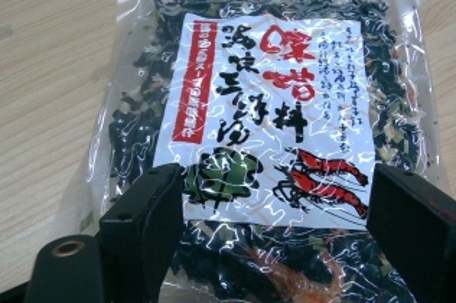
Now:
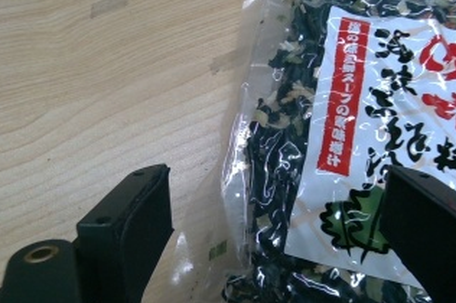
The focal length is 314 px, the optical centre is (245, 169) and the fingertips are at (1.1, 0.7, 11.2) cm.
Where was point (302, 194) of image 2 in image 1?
[158, 163]
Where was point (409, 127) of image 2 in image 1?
[252, 98]
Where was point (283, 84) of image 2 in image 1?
[145, 79]
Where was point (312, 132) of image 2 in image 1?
[167, 111]
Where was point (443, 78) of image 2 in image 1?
[281, 58]
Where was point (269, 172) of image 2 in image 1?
[126, 148]
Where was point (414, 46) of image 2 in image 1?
[255, 36]
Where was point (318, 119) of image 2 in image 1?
[174, 101]
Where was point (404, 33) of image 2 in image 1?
[247, 27]
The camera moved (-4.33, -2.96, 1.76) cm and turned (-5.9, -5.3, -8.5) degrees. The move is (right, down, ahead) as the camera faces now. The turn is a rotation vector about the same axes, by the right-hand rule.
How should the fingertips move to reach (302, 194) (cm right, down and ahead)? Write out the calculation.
Match in image 1: (158, 163)
Lens distortion: small
Without the rotation = (158, 163) rotated by (5.9, 5.3, 8.5) degrees = (192, 120)
Parallax in x = 192 - 302 = -110 px
Pixels from centre = 192 - 245 = -53 px
Depth = (focal length × move right - pixels from centre × move ahead) / parallax = (314 × (-4.33) - (-53) × 1.76) / (-110) = (-1359.62 - (-93.28)) / (-110) = -1266.34 / (-110) = 11.5 cm
Right of the camera = (x - centre x) × depth / focal length = (302 - 245) × 11.5 / 314 = 2.1 cm
Down from the camera = (y - centre y) × depth / focal length = (194 - 169) × 11.5 / 314 = 0.9 cm
Offset = (right, down, depth) - fingertips = (2.1, 0.9, 11.5) - (1.1, 0.7, 11.2) = (1.0, 0.2, 0.3) cm
Is that point where the fingertips would close? yes
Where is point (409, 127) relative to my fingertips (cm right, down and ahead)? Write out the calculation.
Match in image 1: (252, 98)
Lens distortion: small
Without the rotation = (252, 98) rotated by (5.9, 5.3, 8.5) degrees = (295, 67)
Parallax in x = 295 - 409 = -114 px
Pixels from centre = 295 - 245 = 50 px
Depth = (focal length × move right - pixels from centre × move ahead) / parallax = (314 × (-4.33) - 50 × 1.76) / (-114) = (-1359.62 - 88) / (-114) = -1447.62 / (-114) = 12.7 cm
Right of the camera = (x - centre x) × depth / focal length = (409 - 245) × 12.7 / 314 = 6.6 cm
Down from the camera = (y - centre y) × depth / focal length = (127 - 169) × 12.7 / 314 = -1.7 cm
Offset = (right, down, depth) - fingertips = (6.6, -1.7, 12.7) - (1.1, 0.7, 11.2) = (5.5, -2.4, 1.5) cm
Is that point where the fingertips would close? no
